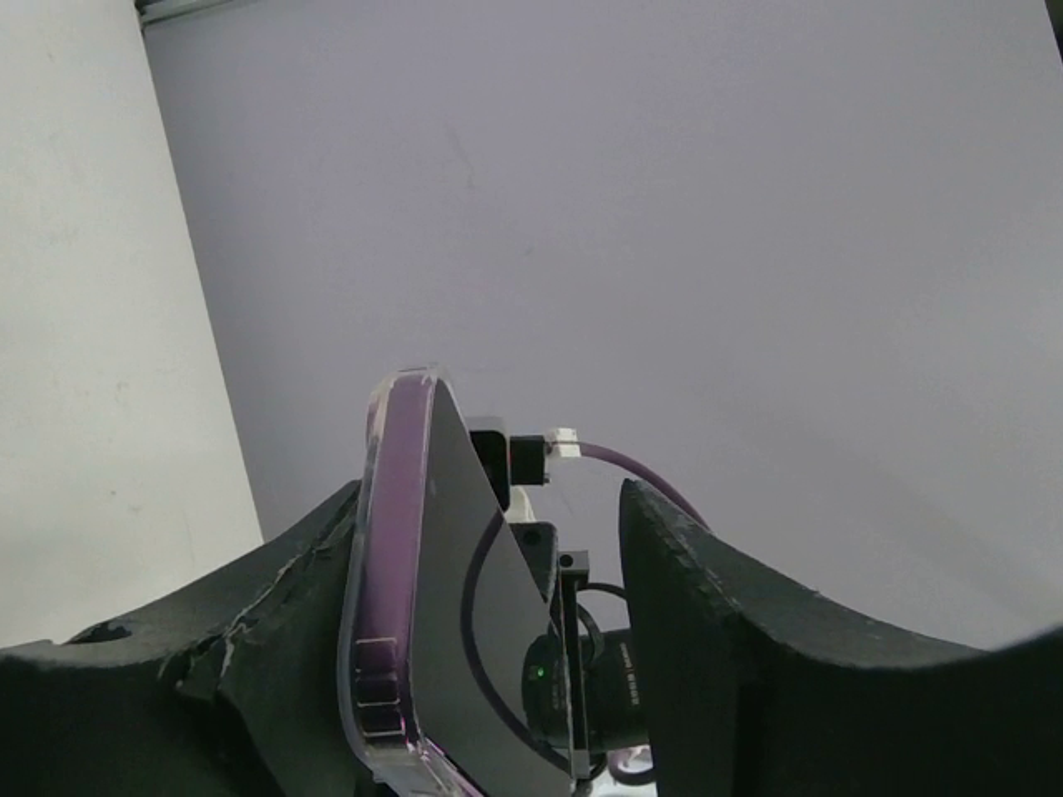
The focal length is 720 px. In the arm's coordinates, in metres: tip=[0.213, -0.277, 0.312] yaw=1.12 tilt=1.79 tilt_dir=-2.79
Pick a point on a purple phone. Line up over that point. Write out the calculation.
Purple phone: pixel (435, 474)
Where the gripper would land: (477, 503)
Gap right in the image ≈ -0.012 m
Gap up in the image ≈ -0.024 m (as if seen from straight overhead; perspective puts the point's pixel above the landing spot)
Image right, in the arm's axes = (cos(yaw), sin(yaw)) = (cos(1.12), sin(1.12)) = (0.436, 0.900)
Image up, in the arm's axes = (-sin(yaw), cos(yaw)) = (-0.900, 0.436)
Move = gap right × image right + gap up × image up = -0.012 × (0.436, 0.900) + (-0.024) × (-0.900, 0.436) = (0.016, -0.021) m
Goal = tip + move = (0.213, -0.277) + (0.016, -0.021) = (0.229, -0.298) m
Length of the move = √(0.016² + (-0.021)²) = 0.026 m
Lined up before moving (within 0.02 m)? 0.026 ≥ 0.02, so no
